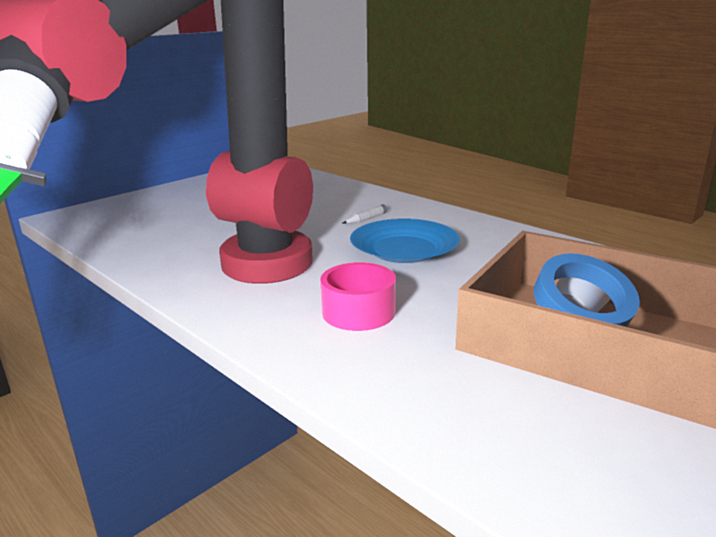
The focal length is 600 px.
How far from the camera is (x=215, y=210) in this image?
0.83 meters

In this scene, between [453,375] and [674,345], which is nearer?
[674,345]

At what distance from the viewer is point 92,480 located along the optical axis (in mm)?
1364

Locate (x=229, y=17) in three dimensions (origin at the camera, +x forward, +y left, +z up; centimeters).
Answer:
(73.2, 15.6, 30.6)

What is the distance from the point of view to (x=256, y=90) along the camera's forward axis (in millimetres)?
755

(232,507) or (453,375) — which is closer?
(453,375)

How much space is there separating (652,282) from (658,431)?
23.2 cm

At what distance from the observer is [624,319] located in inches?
23.84

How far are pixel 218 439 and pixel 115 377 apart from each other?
1.269 feet

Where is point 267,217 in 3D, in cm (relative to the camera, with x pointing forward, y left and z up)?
(79.1, 12.0, 6.8)

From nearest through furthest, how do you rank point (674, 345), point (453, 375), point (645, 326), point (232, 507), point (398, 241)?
point (674, 345) → point (453, 375) → point (645, 326) → point (398, 241) → point (232, 507)

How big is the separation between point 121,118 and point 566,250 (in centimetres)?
88.4

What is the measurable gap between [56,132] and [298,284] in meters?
0.61

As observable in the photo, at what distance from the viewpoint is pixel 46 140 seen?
1093mm

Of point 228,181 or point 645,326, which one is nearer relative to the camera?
point 645,326

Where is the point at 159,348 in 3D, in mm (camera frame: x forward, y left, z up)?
(1393, 459, -186)

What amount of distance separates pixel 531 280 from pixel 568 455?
32.3cm

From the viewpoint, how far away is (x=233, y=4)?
72.3 centimetres

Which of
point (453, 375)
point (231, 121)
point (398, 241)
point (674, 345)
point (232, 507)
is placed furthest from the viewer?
point (232, 507)

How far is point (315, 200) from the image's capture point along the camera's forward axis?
1.16 meters

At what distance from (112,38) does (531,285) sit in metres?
0.58

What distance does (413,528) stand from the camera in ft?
4.92

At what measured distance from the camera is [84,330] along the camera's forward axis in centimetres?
124.9
